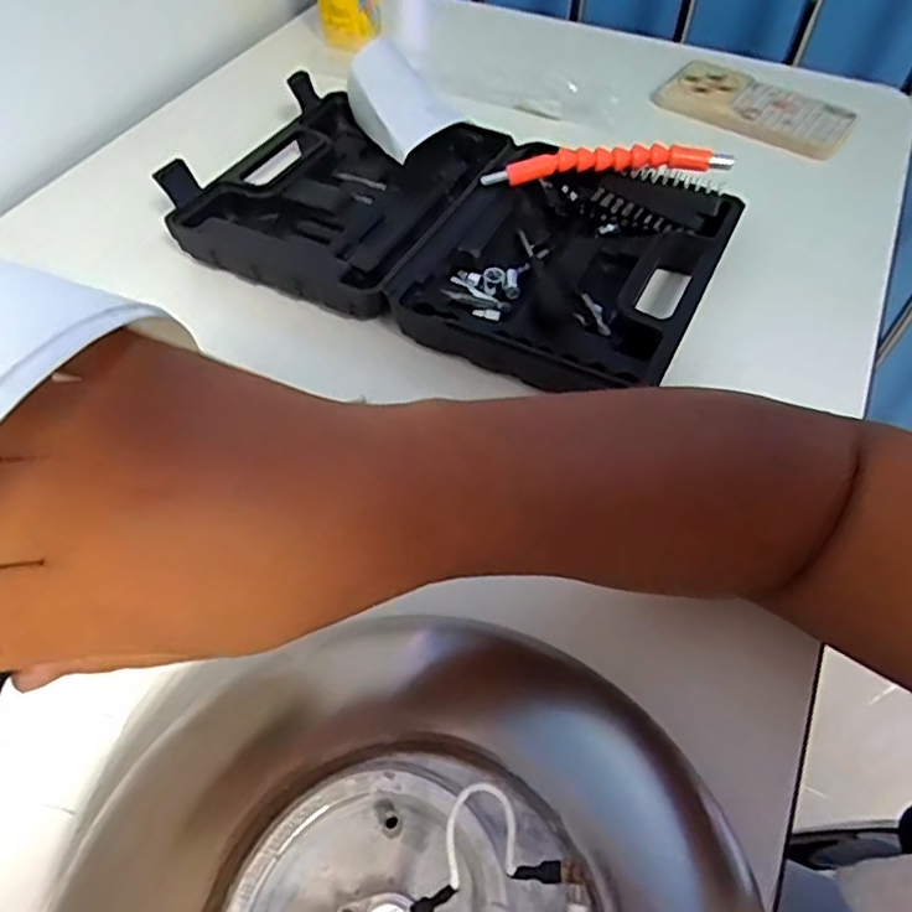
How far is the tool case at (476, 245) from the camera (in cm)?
47.8
